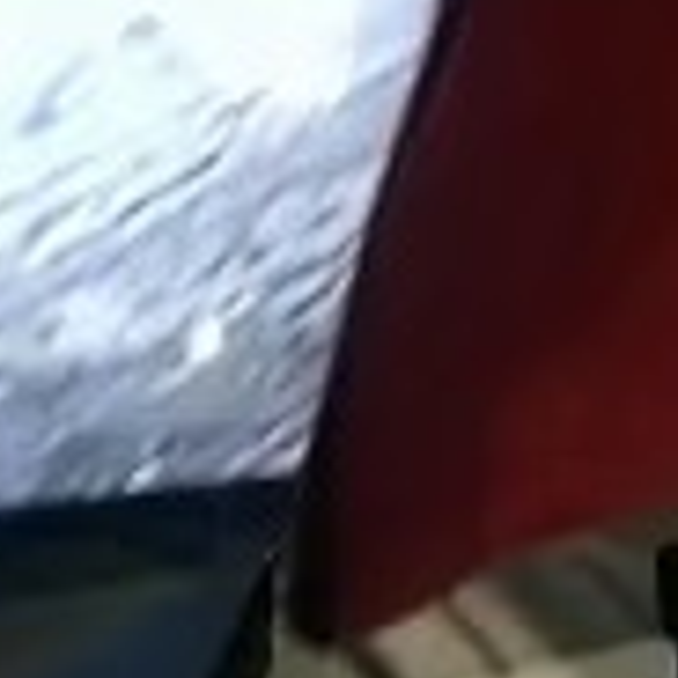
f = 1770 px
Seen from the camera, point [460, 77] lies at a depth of 18.7 cm.
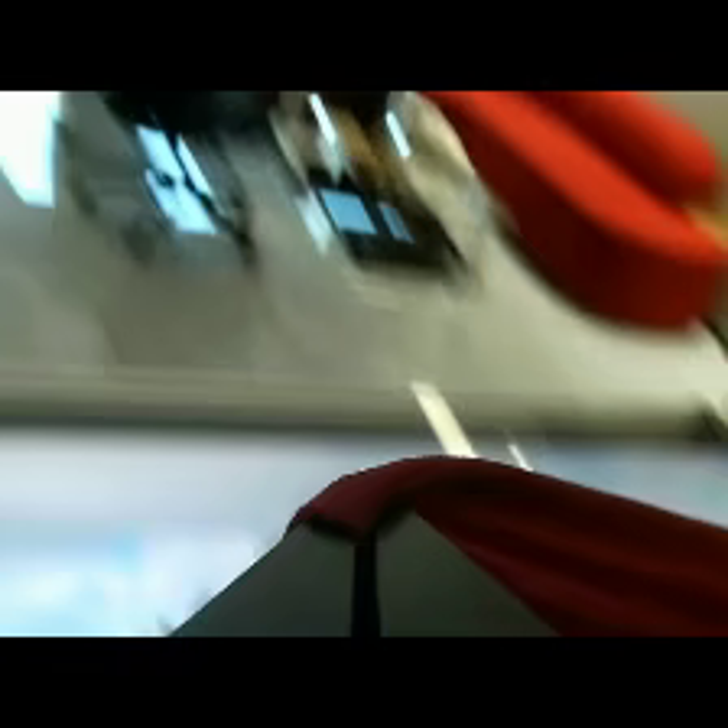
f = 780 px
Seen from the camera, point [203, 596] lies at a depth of 84.2 cm.
